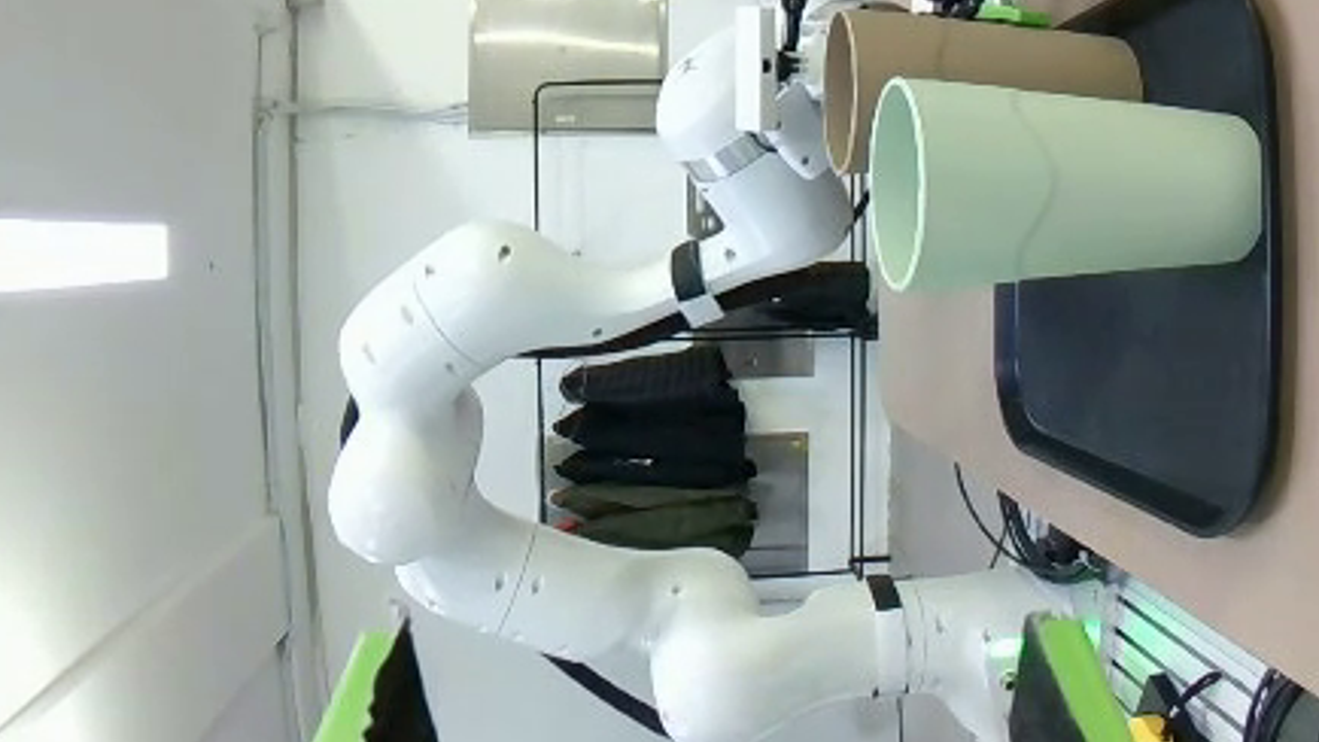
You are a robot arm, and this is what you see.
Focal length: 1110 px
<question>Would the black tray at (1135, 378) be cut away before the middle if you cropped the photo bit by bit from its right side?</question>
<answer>yes</answer>
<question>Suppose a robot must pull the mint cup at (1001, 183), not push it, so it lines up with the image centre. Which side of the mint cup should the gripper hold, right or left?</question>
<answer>left</answer>
